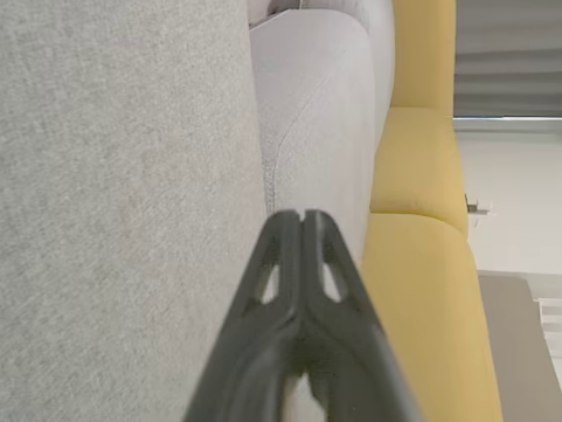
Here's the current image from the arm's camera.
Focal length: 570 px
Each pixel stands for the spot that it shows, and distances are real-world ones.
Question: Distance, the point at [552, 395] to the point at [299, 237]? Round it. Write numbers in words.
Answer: One hundred sixty-one centimetres.

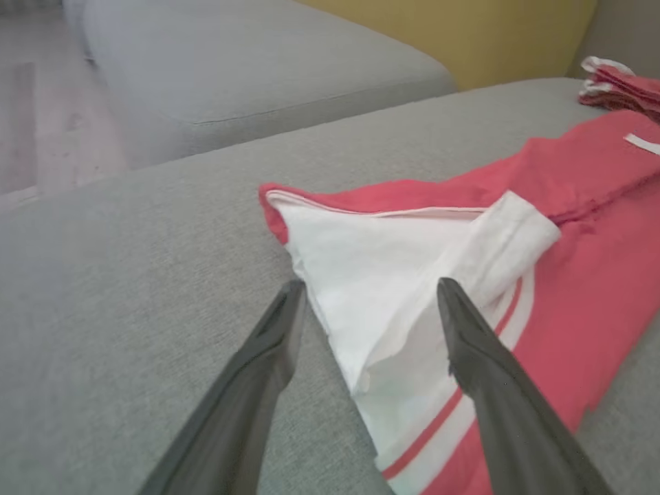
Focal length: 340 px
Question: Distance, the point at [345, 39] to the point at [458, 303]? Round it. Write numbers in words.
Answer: Sixty-nine centimetres.

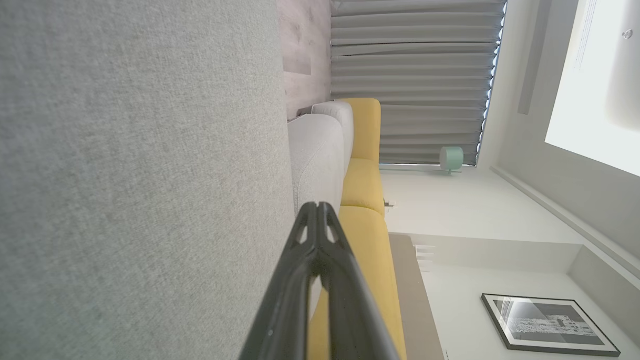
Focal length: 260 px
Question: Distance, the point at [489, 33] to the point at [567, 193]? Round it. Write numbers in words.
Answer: Two hundred two centimetres.

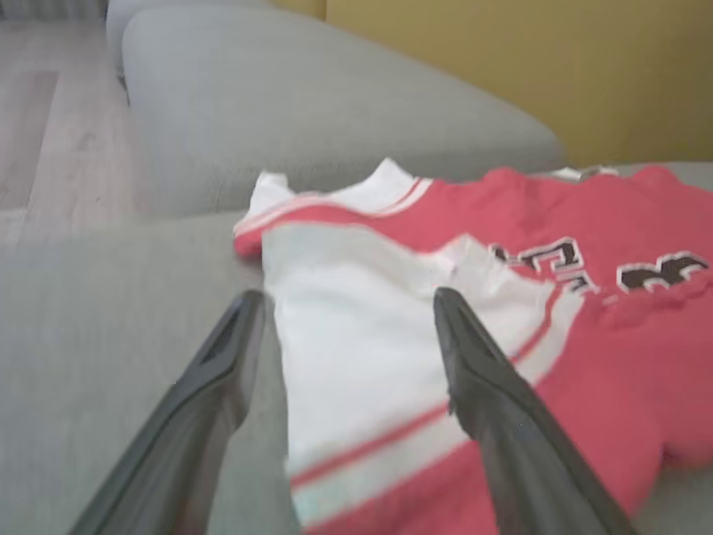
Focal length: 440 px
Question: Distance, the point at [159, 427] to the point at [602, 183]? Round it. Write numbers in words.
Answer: Thirty-eight centimetres.

